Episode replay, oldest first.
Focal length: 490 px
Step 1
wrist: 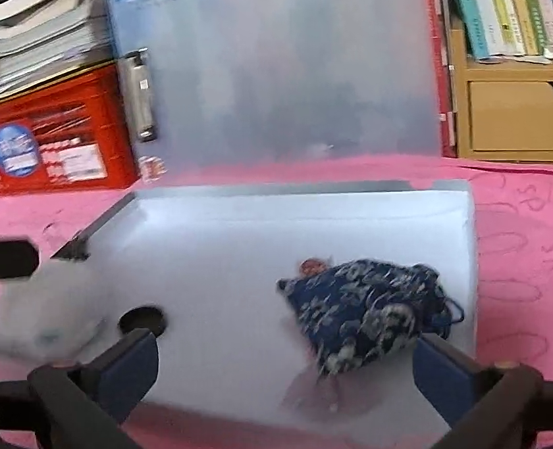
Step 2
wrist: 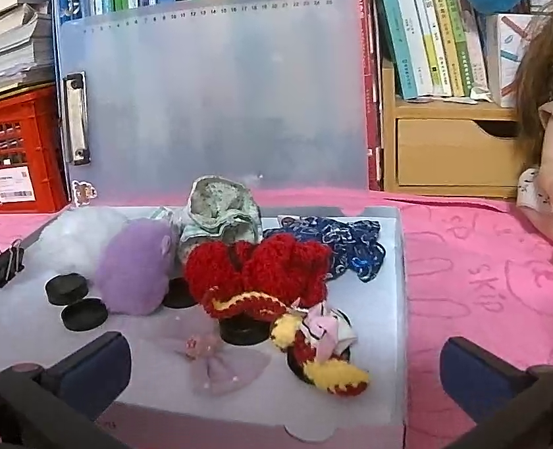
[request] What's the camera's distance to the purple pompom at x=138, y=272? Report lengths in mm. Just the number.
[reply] 323
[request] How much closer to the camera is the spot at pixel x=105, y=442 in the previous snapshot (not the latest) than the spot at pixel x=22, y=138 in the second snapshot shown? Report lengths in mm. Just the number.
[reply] 456
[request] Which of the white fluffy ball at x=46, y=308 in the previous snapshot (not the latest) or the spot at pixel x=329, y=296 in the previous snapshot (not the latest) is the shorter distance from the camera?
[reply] spot at pixel x=329, y=296 in the previous snapshot (not the latest)
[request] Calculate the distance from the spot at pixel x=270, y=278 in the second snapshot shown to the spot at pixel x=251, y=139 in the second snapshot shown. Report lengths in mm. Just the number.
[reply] 239
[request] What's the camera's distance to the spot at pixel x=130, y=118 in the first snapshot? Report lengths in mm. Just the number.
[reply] 513
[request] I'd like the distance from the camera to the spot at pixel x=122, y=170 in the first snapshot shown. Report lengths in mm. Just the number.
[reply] 570
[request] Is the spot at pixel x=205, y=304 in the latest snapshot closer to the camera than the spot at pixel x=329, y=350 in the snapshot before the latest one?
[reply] no
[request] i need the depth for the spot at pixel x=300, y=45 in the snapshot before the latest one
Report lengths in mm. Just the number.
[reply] 459
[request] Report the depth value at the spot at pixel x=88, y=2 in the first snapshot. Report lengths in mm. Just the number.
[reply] 474
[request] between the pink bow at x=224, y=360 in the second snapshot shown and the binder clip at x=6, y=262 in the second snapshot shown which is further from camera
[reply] binder clip
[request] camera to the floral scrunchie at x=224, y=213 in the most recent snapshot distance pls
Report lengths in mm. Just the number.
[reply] 367
